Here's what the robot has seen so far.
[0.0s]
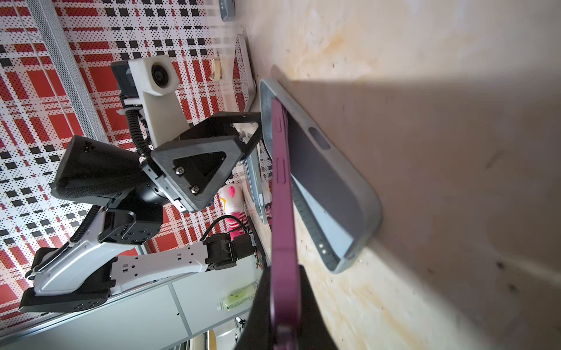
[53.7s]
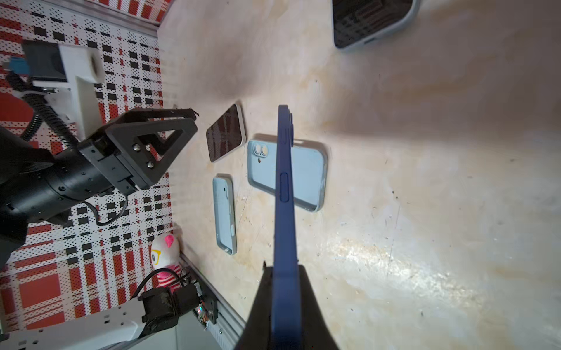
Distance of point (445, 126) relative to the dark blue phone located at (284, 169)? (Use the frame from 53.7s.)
0.138 m
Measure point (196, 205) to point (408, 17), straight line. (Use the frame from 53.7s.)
0.552 m
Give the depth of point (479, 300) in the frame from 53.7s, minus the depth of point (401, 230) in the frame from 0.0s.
0.064 m
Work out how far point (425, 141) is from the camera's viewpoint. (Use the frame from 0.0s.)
0.062 m
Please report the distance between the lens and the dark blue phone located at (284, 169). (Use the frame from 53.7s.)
0.095 m
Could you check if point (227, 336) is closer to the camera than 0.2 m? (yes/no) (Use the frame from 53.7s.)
no
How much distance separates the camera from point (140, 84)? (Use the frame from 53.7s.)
0.694 m
